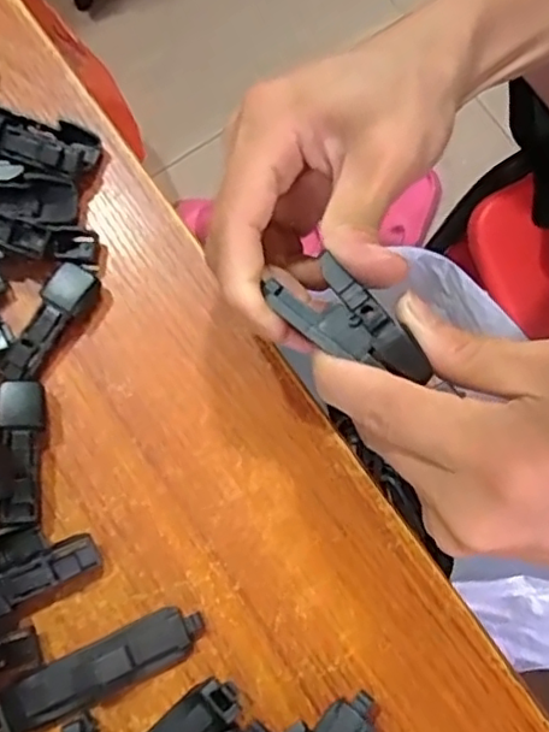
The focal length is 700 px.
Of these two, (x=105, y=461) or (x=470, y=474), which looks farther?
(x=105, y=461)

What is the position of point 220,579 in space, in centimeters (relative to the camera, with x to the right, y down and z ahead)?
(-2.0, 7.8, 25.5)

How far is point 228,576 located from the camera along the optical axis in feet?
0.839

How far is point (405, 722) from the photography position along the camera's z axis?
24.3 centimetres

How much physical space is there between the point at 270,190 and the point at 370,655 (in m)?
0.165

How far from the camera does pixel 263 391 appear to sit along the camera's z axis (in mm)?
270

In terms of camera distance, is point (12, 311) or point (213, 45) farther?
point (213, 45)

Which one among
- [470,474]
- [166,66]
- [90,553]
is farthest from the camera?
[166,66]

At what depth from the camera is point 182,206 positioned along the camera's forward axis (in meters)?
0.888

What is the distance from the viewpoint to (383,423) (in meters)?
0.195

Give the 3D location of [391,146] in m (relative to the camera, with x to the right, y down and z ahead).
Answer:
(0.038, -0.071, 0.225)

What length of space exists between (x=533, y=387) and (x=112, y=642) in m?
0.168

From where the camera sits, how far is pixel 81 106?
29.7cm

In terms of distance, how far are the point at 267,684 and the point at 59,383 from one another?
13.6 cm

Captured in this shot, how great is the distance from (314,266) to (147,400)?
3.24 inches

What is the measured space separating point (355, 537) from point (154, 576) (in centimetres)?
7.5

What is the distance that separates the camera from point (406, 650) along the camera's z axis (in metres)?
0.248

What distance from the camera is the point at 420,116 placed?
0.750 ft

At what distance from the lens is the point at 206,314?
275mm

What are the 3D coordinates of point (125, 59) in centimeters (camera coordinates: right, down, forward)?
(-20.4, -42.0, 97.3)

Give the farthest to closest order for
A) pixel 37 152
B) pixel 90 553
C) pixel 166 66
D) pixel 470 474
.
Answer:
pixel 166 66
pixel 37 152
pixel 90 553
pixel 470 474

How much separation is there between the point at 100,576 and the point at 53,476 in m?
0.042

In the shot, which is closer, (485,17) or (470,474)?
(470,474)
